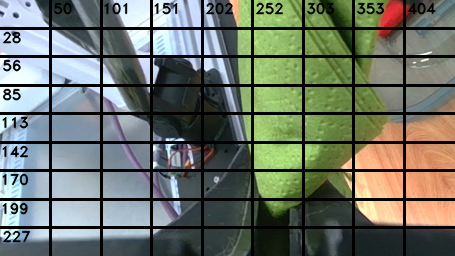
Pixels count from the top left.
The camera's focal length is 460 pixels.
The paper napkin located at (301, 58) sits 7.2 cm from the gripper's fingertips.
